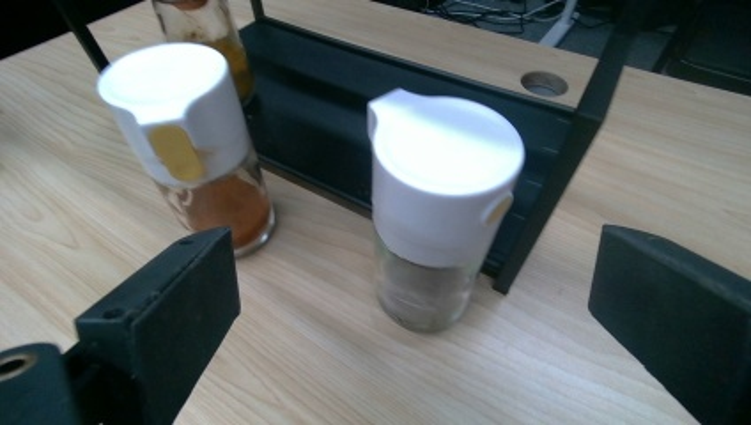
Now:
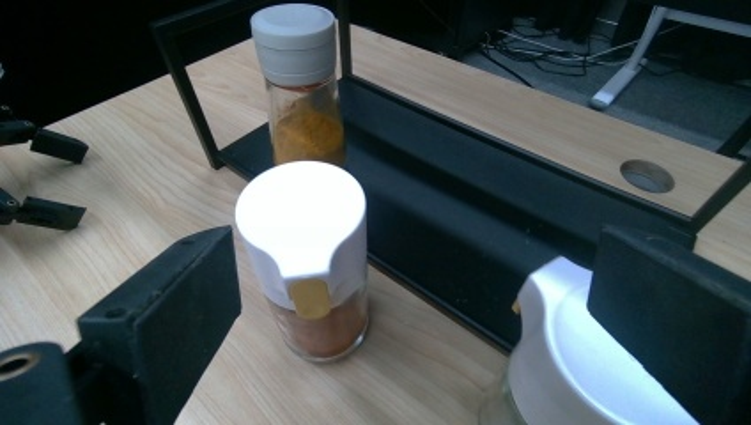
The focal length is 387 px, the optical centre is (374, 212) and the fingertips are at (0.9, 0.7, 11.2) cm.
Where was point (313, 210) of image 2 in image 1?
[175, 77]
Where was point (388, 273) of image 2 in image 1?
[296, 179]
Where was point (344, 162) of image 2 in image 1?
[252, 87]
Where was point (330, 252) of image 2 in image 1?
[186, 103]
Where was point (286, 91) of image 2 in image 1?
[174, 7]
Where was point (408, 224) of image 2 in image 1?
[315, 137]
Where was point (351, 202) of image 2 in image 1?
[210, 69]
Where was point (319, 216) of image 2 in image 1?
[181, 80]
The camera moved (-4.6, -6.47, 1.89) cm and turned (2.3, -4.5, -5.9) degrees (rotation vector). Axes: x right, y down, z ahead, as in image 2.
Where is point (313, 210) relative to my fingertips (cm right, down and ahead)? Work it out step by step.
In image 1: (175, 77)
Lens distortion: small
With the camera's turn undone = (175, 77) rotated by (-2.3, 4.5, 5.9) degrees = (228, 81)
Shift in y = 81 − 210 = -129 px
Pixels from centre = 81 − 212 = -131 px
Depth = (focal length × move down − pixels from centre × move ahead) ÷ shift = (387 × (-6.47) − (-131) × 1.89) ÷ (-129) = (-2503.89 − (-247.59)) ÷ (-129) = -2256.3 ÷ (-129) = 17.5 cm
Right of the camera = (x − centre x) × depth ÷ focal length = (313 − 374) × 17.5 ÷ 387 = -2.8 cm
Down from the camera = (y − centre y) × depth ÷ focal length = (210 − 212) × 17.5 ÷ 387 = -0.1 cm
Offset = (right, down, depth) − fingertips = (-2.8, -0.1, 17.5) − (0.9, 0.7, 11.2) = (-3.7, -0.8, 6.3) cm
Would the fingertips close on that exact spot? no
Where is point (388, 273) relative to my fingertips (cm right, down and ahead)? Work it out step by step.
In image 1: (296, 179)
Lens distortion: small
With the camera's turn undone = (296, 179) rotated by (-2.3, 4.5, 5.9) degrees = (330, 189)
Shift in y = 189 − 273 = -84 px
Pixels from centre = 189 − 212 = -23 px
Depth = (focal length × move down − pixels from centre × move ahead) ÷ shift = (387 × (-6.47) − (-23) × 1.89) ÷ (-84) = (-2503.89 − (-43.47)) ÷ (-84) = -2460.42 ÷ (-84) = 29.3 cm
Right of the camera = (x − centre x) × depth ÷ focal length = (388 − 374) × 29.3 ÷ 387 = 1.1 cm
Down from the camera = (y − centre y) × depth ÷ focal length = (273 − 212) × 29.3 ÷ 387 = 4.6 cm
Offset = (right, down, depth) − fingertips = (1.1, 4.6, 29.3) − (0.9, 0.7, 11.2) = (0.2, 3.9, 18.1) cm
Would the fingertips close on that exact spot? no
